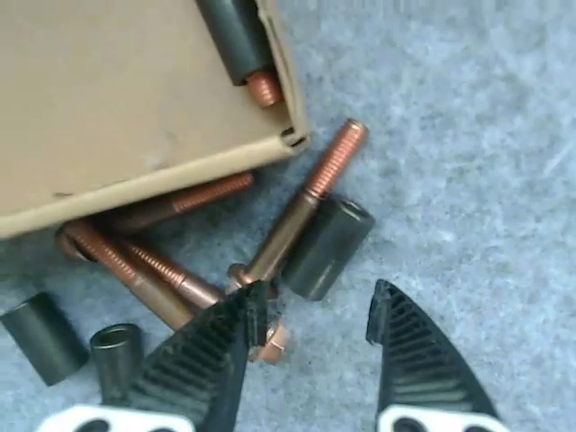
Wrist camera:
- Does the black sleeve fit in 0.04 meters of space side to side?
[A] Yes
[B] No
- A
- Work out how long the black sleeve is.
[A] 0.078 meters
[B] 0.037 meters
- B
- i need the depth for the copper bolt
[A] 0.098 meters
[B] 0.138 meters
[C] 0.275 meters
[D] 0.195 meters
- B
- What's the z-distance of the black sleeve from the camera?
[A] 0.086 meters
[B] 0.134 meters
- B
